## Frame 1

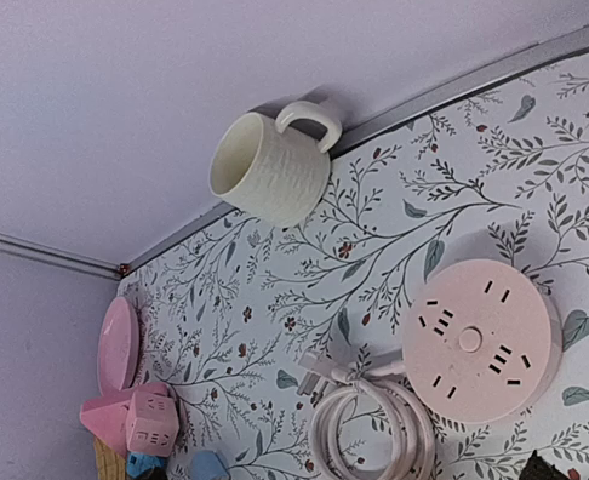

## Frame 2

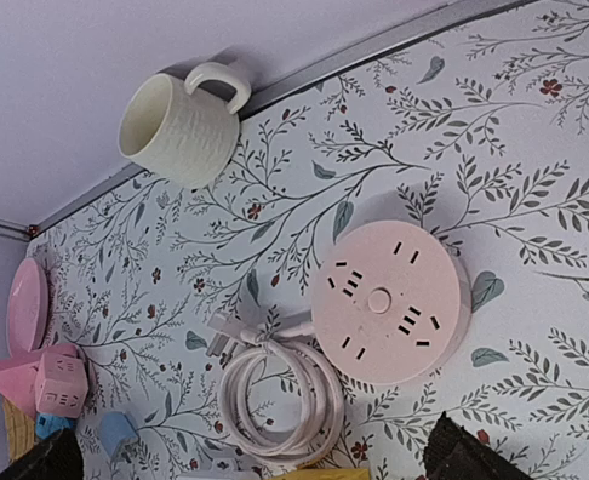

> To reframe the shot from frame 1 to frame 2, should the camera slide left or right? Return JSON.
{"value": "right"}
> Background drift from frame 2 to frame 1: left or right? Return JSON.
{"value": "right"}
